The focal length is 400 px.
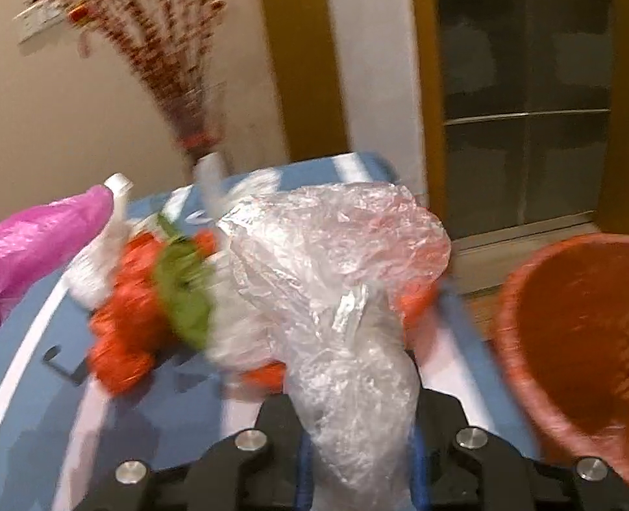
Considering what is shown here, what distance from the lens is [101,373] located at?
0.858 feet

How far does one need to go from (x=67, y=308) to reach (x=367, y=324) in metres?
0.42

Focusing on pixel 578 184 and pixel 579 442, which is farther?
pixel 578 184

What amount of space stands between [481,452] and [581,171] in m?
1.81

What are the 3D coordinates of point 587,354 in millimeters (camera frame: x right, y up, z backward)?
(327, -120, -388)

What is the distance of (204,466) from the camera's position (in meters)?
0.07

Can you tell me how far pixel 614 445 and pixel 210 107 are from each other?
0.83 m

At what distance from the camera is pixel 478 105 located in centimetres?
127.3

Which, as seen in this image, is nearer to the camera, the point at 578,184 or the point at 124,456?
the point at 124,456

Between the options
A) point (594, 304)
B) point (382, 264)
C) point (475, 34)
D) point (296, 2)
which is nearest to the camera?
point (382, 264)

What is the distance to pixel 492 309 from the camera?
129.3 centimetres

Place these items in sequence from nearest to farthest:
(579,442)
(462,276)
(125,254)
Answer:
(579,442) → (125,254) → (462,276)

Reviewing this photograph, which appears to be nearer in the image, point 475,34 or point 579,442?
point 579,442

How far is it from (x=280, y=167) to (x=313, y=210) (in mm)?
515

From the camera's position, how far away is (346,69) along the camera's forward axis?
92.3cm

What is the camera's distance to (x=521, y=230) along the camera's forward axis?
1.57 meters

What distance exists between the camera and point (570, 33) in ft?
3.62

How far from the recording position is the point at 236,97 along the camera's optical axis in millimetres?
940

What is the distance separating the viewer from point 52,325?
36.6 centimetres

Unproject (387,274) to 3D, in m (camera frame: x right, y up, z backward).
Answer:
(0.019, -0.005, -0.104)

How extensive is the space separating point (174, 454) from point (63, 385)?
14.8 cm

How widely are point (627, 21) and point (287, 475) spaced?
69.10 inches

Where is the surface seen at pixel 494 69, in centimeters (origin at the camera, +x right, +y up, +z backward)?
(62.0, 66.9, -119.9)
